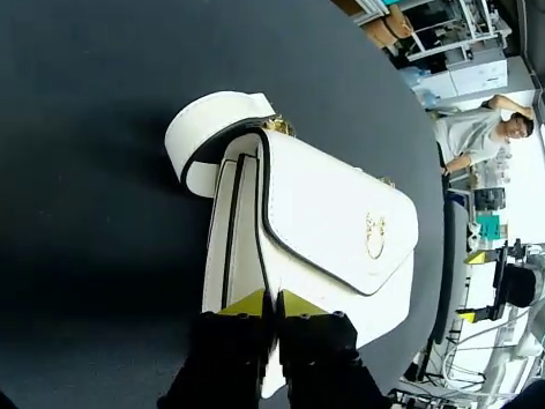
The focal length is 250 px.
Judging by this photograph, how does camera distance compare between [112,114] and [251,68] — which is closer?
[112,114]

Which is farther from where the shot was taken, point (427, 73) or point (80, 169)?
point (427, 73)

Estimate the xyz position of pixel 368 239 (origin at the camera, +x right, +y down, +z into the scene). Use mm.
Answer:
(70, 26, 168)

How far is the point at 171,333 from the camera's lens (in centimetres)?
11.6

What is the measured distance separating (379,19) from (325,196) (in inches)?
40.48

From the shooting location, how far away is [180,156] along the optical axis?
0.111 meters

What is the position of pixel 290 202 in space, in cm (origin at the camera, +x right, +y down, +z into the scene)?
(0.8, -0.1, 11.5)

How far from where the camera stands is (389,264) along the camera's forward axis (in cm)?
19.2

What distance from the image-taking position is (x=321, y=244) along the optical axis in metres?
0.130

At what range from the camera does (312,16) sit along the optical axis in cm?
23.8

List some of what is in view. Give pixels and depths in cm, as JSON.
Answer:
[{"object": "handbag", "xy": [330, 220], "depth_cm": 13.7}, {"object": "gold clasp", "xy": [374, 236], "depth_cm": 17.5}, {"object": "white strap", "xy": [208, 126], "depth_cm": 10.5}]

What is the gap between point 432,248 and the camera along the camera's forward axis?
499mm

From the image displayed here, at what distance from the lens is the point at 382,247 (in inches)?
7.25

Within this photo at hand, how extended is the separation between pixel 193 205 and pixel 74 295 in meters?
0.084

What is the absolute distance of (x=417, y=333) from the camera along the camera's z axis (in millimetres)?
436

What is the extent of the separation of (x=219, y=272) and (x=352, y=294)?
0.099 metres

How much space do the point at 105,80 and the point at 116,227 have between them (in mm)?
81

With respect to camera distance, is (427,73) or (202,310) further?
(427,73)
